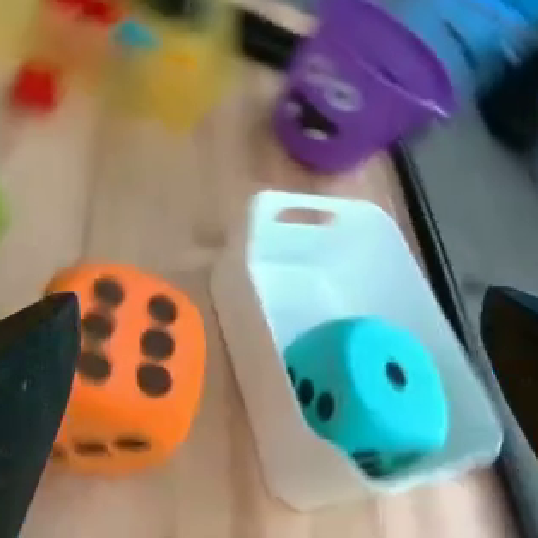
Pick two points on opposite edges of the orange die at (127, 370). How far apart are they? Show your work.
True span ≈ 10.4 cm
Opposite edges: (124, 265), (130, 472)
Span in the image = sqrt((130 - 124)^2 + (472 - 265)^2) = 207 px
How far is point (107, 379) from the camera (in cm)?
23.8
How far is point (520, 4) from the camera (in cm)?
363.7
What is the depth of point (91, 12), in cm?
49.1
